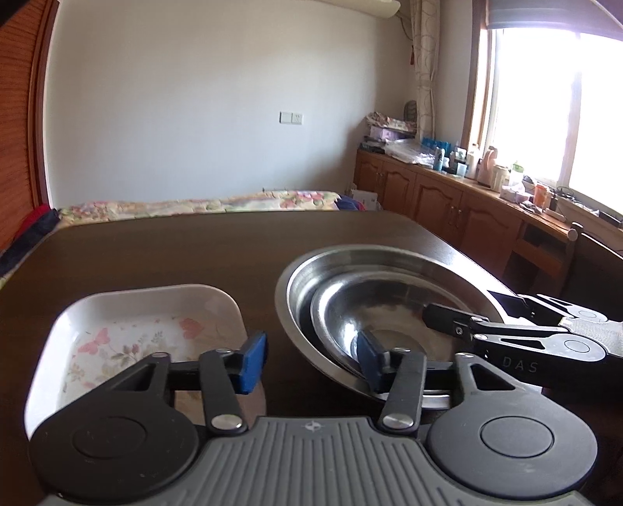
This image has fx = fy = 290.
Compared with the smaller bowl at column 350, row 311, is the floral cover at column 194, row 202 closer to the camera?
No
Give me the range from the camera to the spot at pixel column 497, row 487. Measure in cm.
About 3.6 centimeters
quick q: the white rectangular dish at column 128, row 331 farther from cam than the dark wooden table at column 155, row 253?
No
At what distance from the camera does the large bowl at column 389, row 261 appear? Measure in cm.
About 23.6 centimeters
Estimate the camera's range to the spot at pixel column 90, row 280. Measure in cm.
About 25.4 centimeters
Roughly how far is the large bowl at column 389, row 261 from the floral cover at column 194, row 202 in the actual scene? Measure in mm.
About 1260 millimeters
